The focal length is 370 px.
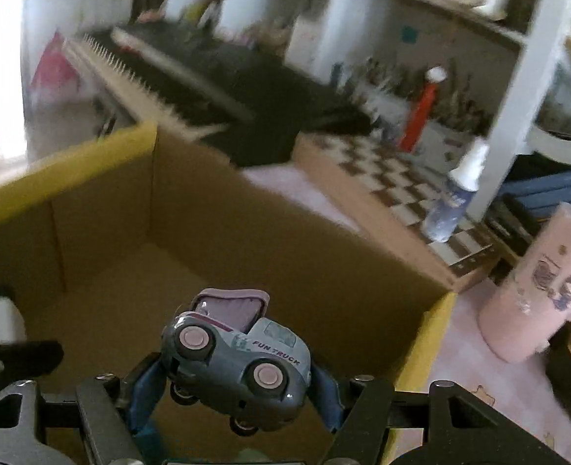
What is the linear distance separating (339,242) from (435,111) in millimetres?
549

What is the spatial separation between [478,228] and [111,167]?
44.1 centimetres

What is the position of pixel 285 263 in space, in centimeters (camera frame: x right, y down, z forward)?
(0.0, 2.1, 25.1)

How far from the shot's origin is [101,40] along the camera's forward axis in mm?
892

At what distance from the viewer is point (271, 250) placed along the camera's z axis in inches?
9.99

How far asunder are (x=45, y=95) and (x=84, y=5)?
0.675 metres

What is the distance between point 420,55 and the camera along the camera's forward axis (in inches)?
29.85

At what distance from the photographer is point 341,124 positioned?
581mm

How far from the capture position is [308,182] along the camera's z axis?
1.631 ft

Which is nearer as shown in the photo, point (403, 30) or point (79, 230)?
point (79, 230)

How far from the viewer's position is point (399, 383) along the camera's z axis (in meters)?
0.160

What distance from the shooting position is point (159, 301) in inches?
11.19

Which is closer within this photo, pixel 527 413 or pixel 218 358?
pixel 218 358

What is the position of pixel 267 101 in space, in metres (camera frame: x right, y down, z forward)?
(-0.026, -0.221, 0.594)

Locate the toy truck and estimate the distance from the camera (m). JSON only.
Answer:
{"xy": [234, 365], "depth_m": 0.114}

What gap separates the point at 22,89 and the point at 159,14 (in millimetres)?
1157

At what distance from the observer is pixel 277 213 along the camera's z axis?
0.779 feet

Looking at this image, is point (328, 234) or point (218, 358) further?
point (328, 234)
